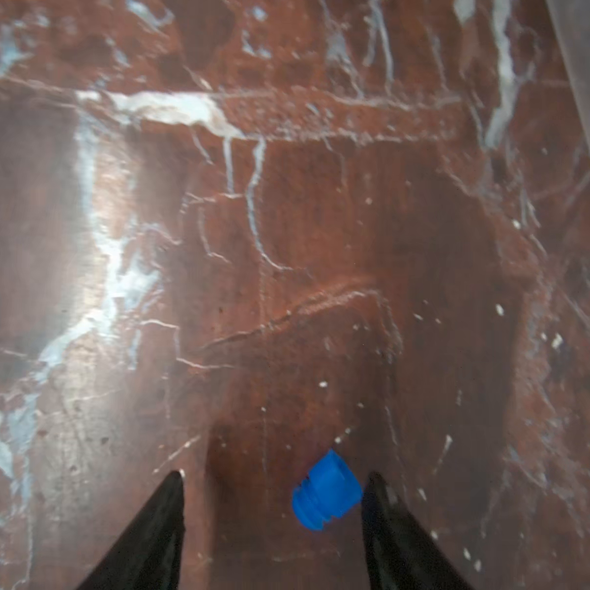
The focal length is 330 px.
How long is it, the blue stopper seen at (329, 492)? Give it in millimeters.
approx. 24 millimeters
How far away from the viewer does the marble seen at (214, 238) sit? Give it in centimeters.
approx. 11.4 centimeters
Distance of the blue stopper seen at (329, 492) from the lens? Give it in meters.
approx. 0.106 meters
